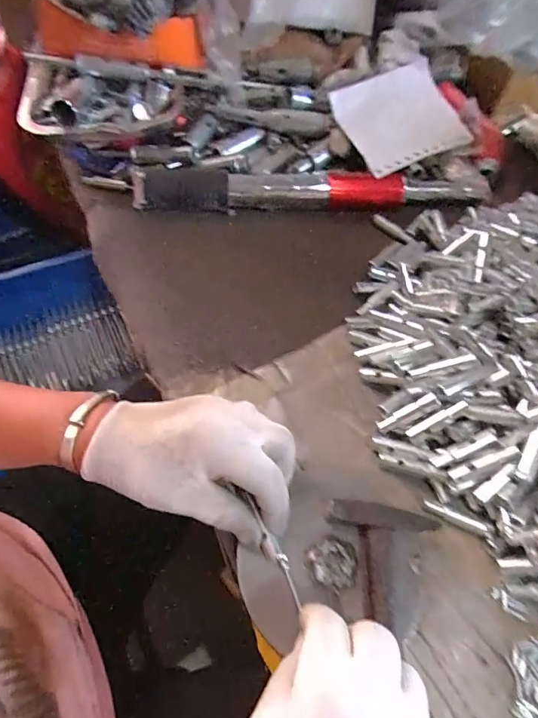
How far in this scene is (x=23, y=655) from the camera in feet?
0.784

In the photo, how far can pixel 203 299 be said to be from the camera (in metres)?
0.674

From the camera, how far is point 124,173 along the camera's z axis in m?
0.480

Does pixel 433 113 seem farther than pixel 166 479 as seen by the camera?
Yes

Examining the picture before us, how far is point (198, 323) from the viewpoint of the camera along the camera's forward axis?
705 millimetres

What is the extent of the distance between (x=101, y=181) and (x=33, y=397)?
310 mm

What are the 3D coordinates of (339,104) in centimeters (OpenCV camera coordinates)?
(8.0, -29.1, 50.1)

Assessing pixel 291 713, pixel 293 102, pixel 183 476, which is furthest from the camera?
pixel 293 102

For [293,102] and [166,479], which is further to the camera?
[293,102]

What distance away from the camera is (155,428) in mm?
266

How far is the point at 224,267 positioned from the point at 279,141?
17.7 cm

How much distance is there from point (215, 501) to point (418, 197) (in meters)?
0.421

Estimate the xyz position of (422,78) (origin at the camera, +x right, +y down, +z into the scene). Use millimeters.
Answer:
(178, -327, 515)

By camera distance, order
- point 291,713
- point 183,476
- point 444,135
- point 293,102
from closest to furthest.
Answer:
point 291,713 < point 183,476 < point 293,102 < point 444,135

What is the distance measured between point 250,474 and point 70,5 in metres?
0.513

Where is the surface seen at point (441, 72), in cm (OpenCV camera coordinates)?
(21.6, -35.8, 55.4)

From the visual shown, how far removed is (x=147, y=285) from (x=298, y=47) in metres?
0.363

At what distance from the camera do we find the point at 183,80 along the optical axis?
1.599ft

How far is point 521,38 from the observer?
508mm

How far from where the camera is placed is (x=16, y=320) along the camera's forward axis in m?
0.671

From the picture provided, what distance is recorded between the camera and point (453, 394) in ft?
1.100

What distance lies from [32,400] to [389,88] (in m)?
0.512

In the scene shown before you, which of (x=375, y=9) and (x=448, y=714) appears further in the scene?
(x=375, y=9)
